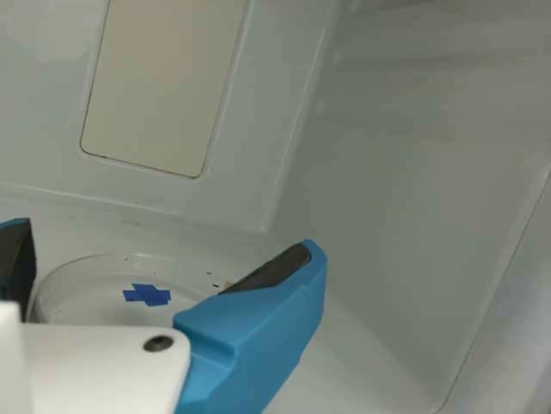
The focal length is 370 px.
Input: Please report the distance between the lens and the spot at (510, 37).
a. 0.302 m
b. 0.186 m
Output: b.
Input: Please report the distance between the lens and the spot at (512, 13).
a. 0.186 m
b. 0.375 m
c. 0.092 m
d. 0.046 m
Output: a.
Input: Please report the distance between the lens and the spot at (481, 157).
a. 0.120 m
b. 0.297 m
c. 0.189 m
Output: c.
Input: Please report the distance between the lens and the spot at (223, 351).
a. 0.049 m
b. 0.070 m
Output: b.
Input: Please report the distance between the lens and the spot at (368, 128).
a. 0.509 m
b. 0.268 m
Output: b.
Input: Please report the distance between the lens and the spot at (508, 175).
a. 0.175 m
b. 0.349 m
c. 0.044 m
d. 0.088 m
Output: a.
